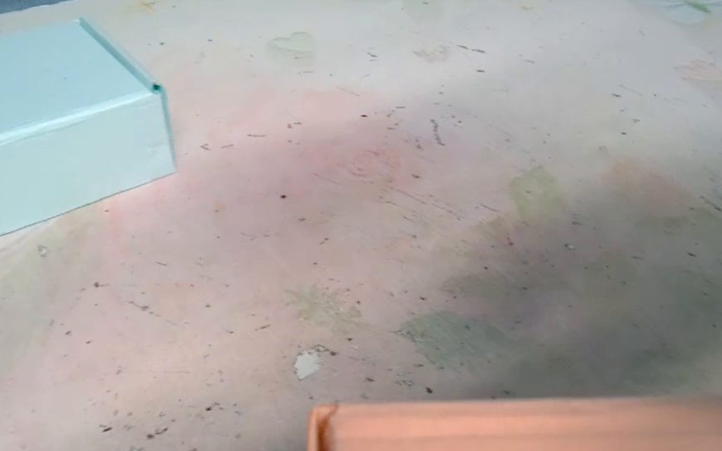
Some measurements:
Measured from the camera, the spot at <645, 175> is 34.0 cm away.
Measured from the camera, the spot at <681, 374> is 22.8 cm away.
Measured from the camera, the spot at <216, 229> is 27.4 cm away.
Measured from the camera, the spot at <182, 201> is 28.9 cm away.
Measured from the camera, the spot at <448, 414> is 7.2 cm away.
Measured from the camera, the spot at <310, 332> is 22.8 cm away.
